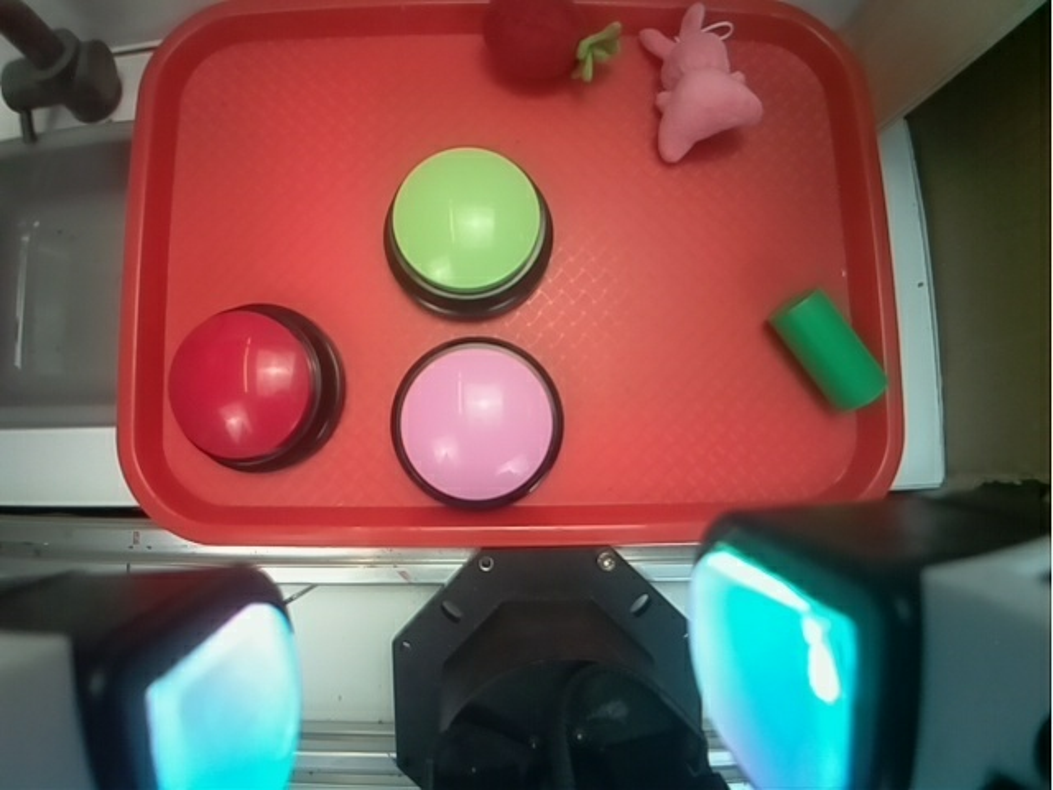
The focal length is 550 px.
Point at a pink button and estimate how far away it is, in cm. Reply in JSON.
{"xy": [479, 422], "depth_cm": 25.0}
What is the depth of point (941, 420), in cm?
28.9
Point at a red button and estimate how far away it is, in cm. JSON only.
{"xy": [244, 384], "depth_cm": 24.6}
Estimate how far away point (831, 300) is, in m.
0.289
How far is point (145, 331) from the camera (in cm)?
27.1
